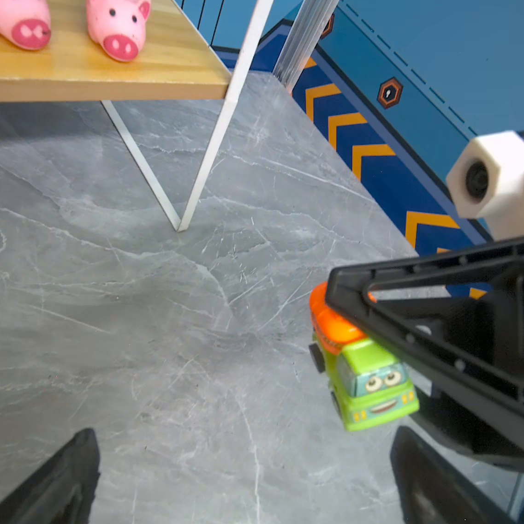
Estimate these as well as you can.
**Question:** up/down in my cam frame to face the pink pig at pixel (117, 16)
**Answer:** up

**Question:** How far forward is the pink pig at pixel (117, 16), measured from the fingertips along where the gripper points, in inches? Just the number.
**Answer:** 5.4

**Question:** Is the gripper going to be short of the orange-and-green truck at pixel (370, 384) even after moving 2 in in the direction it points? True or false?
**Answer:** False.

**Question:** Please say if the pink pig at pixel (117, 16) is on the left or right of the tool.
**Answer:** left

**Question:** Gripper needs to face the orange-and-green truck at pixel (370, 384). What's the shift across and up/down, in inches? Just the number. Positive means right and up.
**Answer:** [+1.7, +0.1]

